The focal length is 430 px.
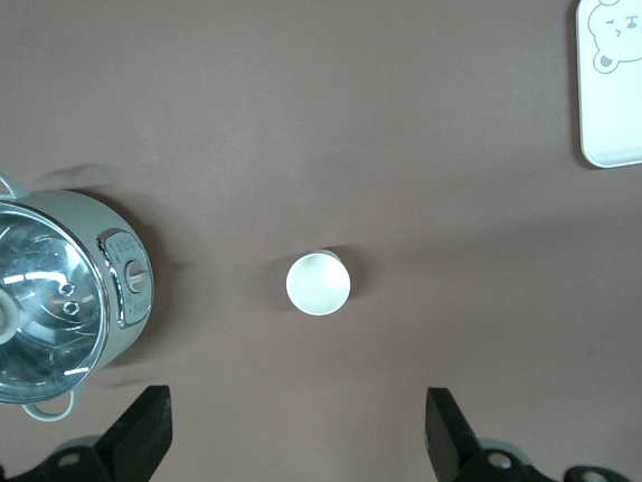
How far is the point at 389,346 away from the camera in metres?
0.617

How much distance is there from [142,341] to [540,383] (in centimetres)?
58.3

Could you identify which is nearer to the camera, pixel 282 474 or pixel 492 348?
pixel 492 348

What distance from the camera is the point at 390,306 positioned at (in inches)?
23.93

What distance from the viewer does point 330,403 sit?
0.637 m

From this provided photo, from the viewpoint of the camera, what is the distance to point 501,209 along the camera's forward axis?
57.7 centimetres

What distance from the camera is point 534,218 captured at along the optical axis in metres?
0.576

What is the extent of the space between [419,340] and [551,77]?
0.387 metres

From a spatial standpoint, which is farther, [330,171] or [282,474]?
[282,474]

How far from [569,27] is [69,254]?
26.82 inches

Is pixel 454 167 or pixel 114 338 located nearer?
pixel 114 338

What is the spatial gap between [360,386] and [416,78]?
1.418 ft

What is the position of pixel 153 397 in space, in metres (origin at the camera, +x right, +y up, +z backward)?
(-0.054, -0.050, -0.139)

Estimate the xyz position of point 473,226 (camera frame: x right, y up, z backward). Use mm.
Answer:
(206, 20, -583)

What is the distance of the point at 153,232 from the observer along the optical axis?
1.998ft

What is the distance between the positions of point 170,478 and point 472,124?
0.689m

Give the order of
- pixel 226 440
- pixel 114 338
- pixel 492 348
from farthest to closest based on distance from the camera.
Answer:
pixel 226 440 > pixel 492 348 > pixel 114 338

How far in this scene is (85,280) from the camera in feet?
1.790

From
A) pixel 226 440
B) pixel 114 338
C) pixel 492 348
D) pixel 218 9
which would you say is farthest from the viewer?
pixel 226 440

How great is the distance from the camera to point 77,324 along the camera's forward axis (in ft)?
1.848

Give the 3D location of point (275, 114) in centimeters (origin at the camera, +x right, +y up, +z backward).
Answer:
(-6.0, 16.6, -57.3)

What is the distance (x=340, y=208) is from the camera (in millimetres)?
589

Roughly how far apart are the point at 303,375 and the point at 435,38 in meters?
0.491
